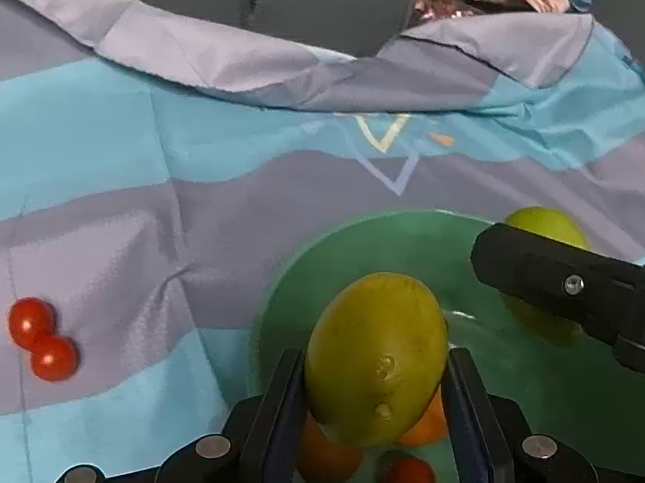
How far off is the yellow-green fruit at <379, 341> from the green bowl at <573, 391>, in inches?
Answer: 8.2in.
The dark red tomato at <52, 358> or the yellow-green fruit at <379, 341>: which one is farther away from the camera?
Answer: The dark red tomato.
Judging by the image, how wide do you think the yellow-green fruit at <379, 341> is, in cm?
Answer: 3.3cm.
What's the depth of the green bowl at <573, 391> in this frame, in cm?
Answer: 25.7cm.
